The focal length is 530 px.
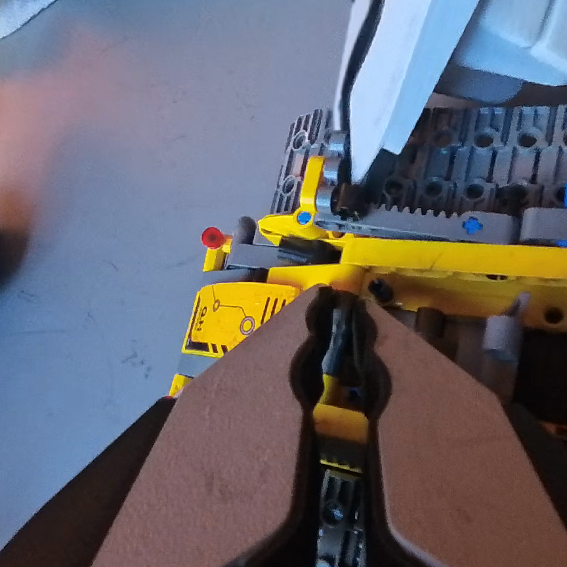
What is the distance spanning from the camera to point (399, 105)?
0.137m

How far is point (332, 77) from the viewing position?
9.92 inches

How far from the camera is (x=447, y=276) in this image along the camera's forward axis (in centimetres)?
13.6

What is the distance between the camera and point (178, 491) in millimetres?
76

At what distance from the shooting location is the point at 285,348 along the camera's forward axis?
0.109 m

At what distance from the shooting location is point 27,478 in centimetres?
25.8

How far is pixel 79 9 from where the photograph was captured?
353 mm

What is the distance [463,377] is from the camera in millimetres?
96
